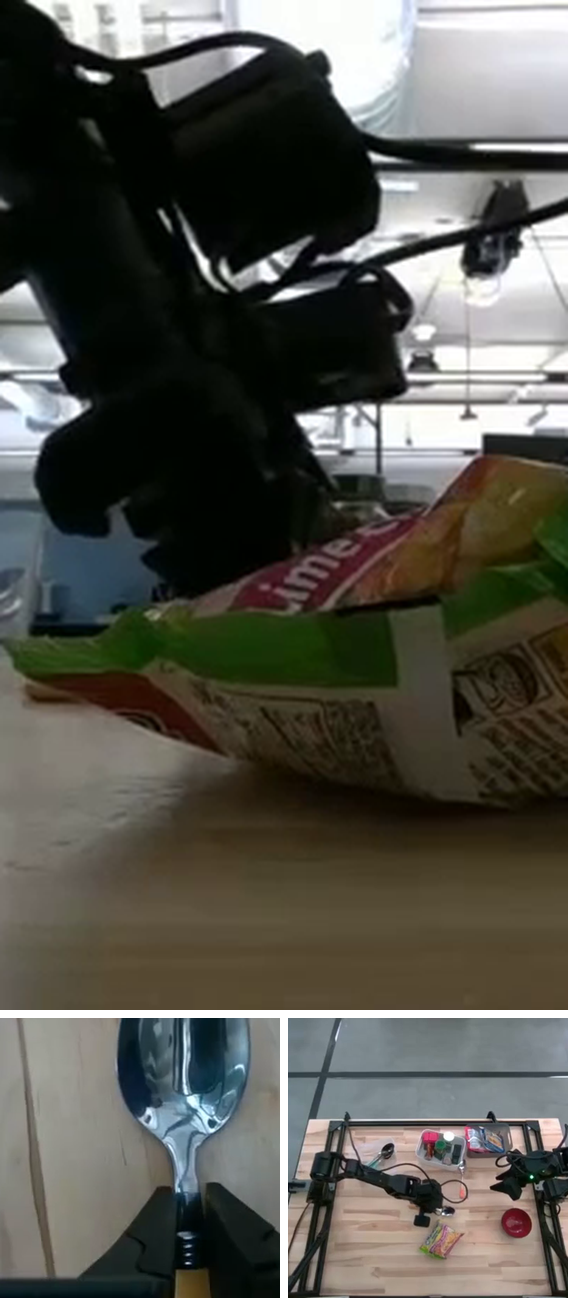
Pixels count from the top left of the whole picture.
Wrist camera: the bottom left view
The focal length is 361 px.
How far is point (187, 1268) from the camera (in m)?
0.091
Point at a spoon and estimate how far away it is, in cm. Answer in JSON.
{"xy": [183, 1051], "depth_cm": 9.7}
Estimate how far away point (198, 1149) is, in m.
0.101
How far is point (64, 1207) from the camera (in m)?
0.098
